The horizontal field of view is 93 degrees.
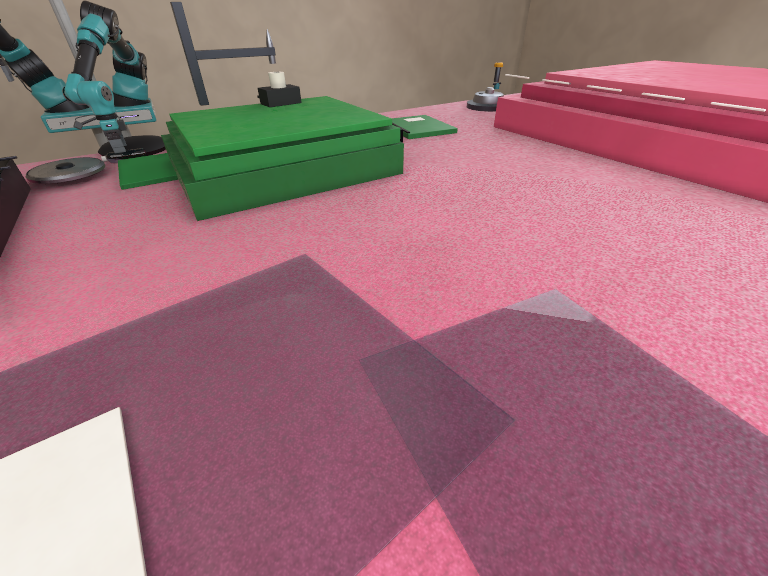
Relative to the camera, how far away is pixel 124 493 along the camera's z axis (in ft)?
1.444

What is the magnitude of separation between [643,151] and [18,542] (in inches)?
72.24

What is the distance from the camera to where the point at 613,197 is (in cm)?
115.4

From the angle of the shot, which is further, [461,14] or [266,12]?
[461,14]

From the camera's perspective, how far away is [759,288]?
2.517ft

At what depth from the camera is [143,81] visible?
192.8 centimetres

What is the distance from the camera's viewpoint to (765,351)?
0.625 meters

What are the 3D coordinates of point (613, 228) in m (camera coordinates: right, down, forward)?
(0.625, -0.162, 0.988)

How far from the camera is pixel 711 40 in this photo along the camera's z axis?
11.296ft

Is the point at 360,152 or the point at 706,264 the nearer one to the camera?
the point at 706,264

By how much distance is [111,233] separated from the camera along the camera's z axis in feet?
3.273

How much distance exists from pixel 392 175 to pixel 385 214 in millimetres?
320

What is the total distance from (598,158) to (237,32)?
3426 mm

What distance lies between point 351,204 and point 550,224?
0.585 m

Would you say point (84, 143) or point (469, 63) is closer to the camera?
point (84, 143)

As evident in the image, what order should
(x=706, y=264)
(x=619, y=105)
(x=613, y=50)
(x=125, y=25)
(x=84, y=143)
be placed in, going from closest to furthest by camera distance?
1. (x=706, y=264)
2. (x=619, y=105)
3. (x=125, y=25)
4. (x=84, y=143)
5. (x=613, y=50)

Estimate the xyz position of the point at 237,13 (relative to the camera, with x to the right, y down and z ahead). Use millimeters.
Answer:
(-1319, -2472, 3268)

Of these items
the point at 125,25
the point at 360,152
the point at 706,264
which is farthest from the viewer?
the point at 125,25

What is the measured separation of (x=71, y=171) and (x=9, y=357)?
0.971 meters

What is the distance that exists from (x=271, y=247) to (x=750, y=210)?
4.522 ft

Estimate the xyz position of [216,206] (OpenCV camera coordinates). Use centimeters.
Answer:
(-48.8, -23.7, 105.7)

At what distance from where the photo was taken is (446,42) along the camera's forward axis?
4.462m

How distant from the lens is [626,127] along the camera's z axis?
4.480 ft
